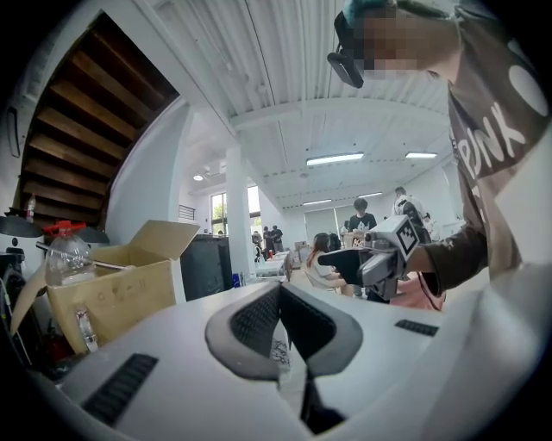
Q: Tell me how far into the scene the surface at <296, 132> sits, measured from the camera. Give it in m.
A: 1.976
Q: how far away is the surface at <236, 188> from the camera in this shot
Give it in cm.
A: 167.8
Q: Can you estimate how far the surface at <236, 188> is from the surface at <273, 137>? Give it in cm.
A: 118.8
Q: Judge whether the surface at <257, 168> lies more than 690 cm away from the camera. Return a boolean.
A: false
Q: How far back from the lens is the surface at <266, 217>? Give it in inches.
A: 192.2
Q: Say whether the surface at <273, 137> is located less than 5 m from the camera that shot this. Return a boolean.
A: true
